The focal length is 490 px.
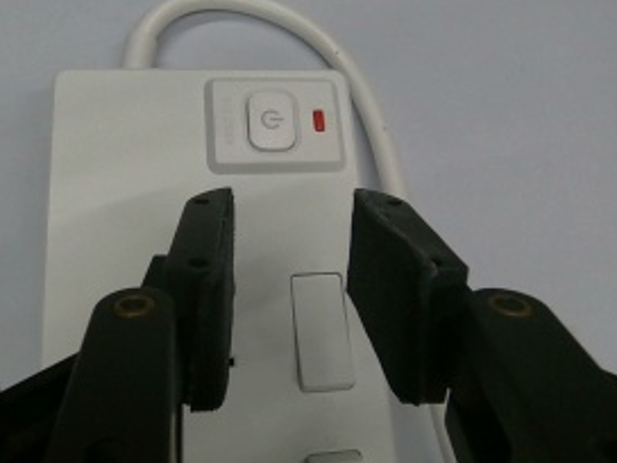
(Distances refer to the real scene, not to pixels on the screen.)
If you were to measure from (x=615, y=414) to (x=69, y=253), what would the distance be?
0.114 meters

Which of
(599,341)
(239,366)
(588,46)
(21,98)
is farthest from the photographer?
(588,46)

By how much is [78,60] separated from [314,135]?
87mm

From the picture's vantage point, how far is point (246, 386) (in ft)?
0.399

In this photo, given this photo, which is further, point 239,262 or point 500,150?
point 500,150

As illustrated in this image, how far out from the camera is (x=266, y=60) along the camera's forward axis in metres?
0.174

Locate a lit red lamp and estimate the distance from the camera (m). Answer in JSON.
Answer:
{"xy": [318, 121], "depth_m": 0.143}

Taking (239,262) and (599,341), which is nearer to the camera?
(239,262)

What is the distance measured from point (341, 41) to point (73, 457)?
0.548 feet

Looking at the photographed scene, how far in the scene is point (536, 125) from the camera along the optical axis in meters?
0.190

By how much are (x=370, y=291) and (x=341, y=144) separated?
0.059m

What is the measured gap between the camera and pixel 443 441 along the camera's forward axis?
0.147 metres

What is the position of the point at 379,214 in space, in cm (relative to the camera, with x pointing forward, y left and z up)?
(9.5, -1.3, 0.3)

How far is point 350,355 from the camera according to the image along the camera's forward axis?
129 mm

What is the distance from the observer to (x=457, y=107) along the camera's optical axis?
185 mm

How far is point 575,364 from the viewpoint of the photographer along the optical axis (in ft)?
0.219

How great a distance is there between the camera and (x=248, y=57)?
0.173 metres

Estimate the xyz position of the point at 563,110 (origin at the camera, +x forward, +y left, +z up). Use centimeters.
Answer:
(19.5, -9.5, 4.6)

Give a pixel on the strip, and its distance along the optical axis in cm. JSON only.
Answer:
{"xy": [119, 182], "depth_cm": 12.7}
